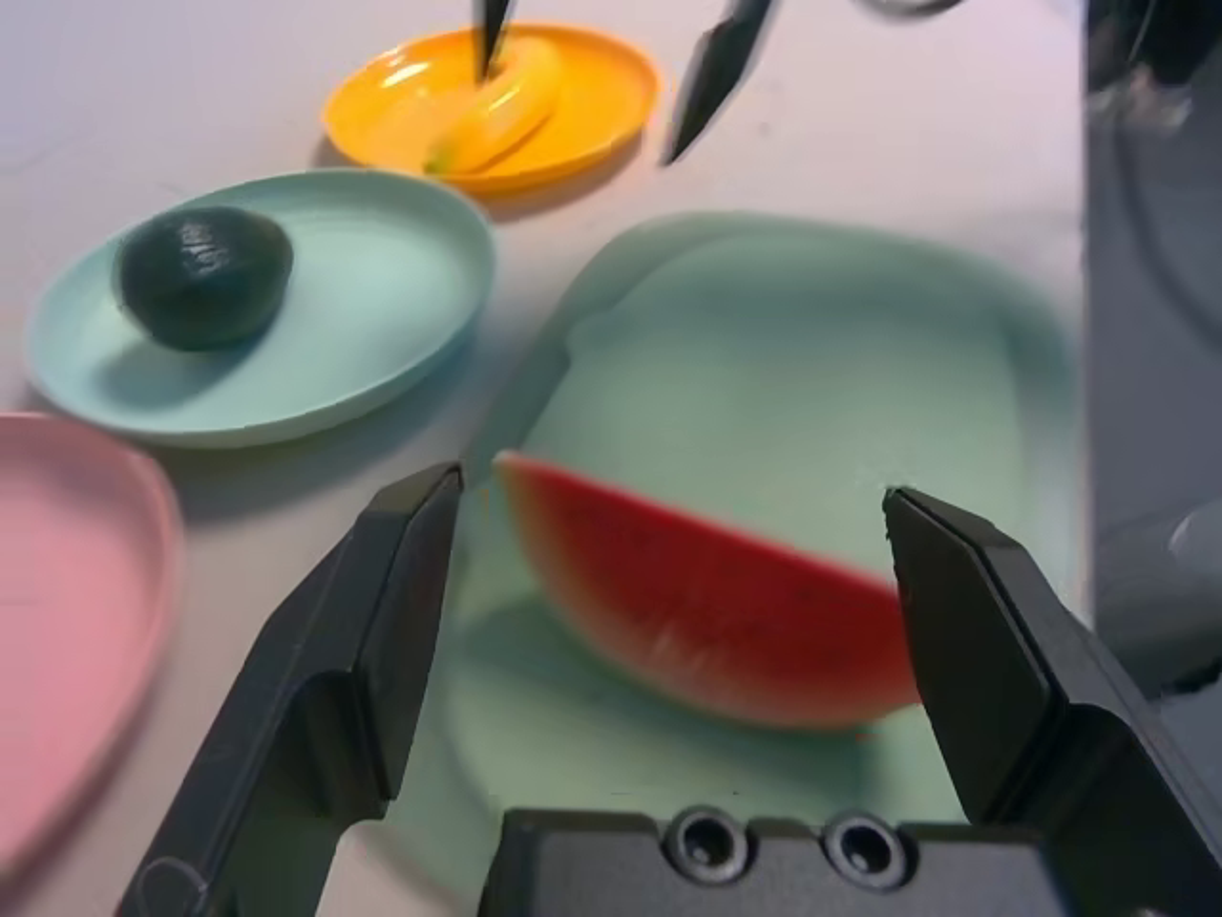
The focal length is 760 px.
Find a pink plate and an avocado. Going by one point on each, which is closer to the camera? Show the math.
Pink plate: at (90, 533), depth ≈ 27.1 cm
Avocado: at (205, 272), depth ≈ 30.0 cm
Comparison: 27.1 < 30.0
Closer: pink plate
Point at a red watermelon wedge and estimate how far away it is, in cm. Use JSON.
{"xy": [749, 629], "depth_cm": 18.3}
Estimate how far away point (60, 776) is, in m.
0.22
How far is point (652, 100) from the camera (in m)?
0.45
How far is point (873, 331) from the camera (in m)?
0.32
